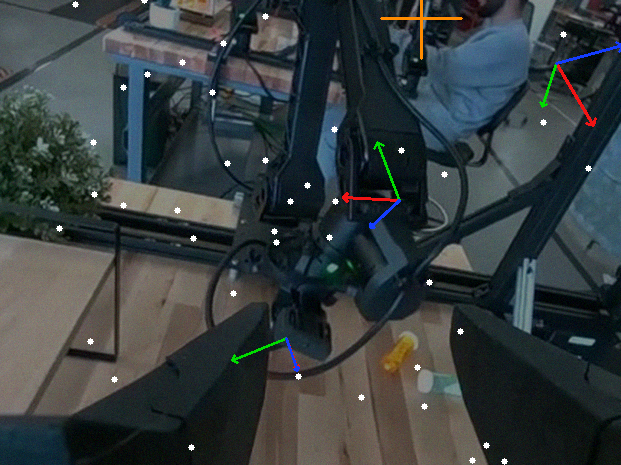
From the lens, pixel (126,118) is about 2.03 m away.
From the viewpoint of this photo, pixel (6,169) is 0.48 m away.
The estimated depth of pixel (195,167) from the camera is 2.34 m.
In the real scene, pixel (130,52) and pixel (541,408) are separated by 1.66 m, point to point.
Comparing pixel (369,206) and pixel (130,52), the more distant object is pixel (130,52).
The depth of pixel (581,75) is 5.51 m.
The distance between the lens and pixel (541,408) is 0.07 m.
